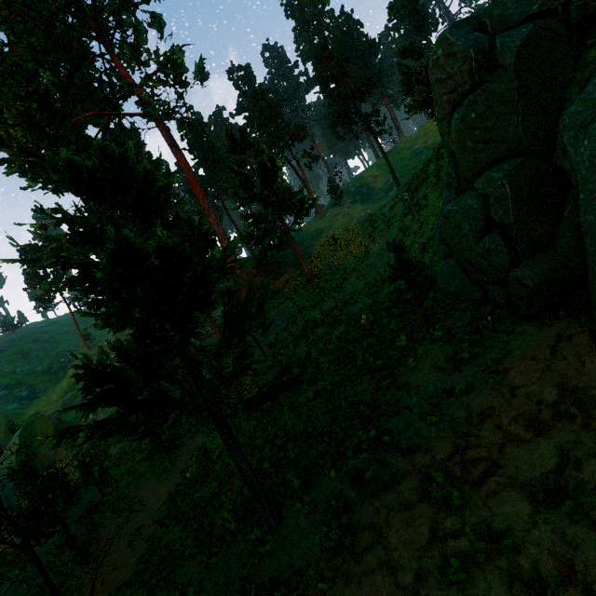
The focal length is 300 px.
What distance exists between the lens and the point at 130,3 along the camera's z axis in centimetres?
3041

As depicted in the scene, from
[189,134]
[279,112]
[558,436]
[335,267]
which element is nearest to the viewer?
[558,436]

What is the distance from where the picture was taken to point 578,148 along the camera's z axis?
833 centimetres

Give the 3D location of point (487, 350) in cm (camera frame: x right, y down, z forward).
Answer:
(611, 170, 961)

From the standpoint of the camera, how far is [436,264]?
16.0 meters

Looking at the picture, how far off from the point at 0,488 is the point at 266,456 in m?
34.9

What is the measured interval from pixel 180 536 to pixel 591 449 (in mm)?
13285

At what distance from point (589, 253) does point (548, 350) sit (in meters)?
2.85

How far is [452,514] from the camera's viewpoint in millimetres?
6188

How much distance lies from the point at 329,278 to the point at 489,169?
16.8 meters

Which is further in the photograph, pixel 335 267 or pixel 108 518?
pixel 335 267

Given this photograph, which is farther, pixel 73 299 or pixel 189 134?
pixel 73 299

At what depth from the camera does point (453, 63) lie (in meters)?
12.5

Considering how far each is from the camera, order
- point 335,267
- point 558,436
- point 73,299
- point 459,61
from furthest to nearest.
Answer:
point 73,299 > point 335,267 > point 459,61 > point 558,436

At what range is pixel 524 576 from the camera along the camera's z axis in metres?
4.84

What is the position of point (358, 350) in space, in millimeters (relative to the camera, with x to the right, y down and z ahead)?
(2666, 2335, 13227)

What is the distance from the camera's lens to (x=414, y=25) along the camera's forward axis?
63719 millimetres

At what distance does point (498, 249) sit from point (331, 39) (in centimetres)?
7545

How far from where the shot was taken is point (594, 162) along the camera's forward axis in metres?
7.75

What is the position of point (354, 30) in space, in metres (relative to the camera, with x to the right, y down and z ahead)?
(11.67, -55.45, 61.72)

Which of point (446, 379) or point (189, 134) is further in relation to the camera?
point (189, 134)

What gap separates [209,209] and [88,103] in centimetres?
1965

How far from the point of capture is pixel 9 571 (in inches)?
659
